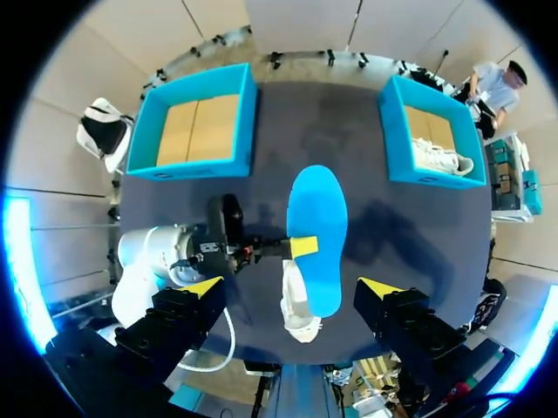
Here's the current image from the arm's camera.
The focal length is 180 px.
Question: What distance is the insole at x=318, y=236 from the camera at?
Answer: approximately 25.4 cm

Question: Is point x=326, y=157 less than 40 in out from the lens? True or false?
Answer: true

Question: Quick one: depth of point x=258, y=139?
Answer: approximately 49.9 cm

